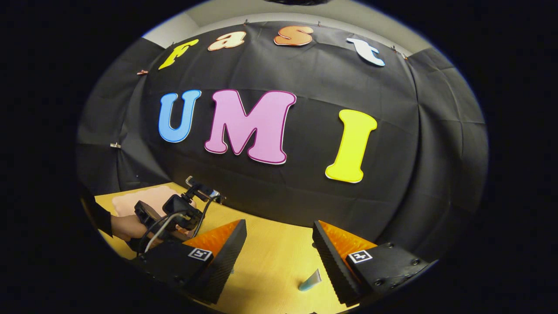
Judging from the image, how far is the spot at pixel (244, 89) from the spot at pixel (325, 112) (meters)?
0.331
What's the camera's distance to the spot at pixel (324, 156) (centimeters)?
48.0
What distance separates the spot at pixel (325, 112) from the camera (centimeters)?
45.3
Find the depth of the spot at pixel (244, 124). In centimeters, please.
49.5
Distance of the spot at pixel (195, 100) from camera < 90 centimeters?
Yes.
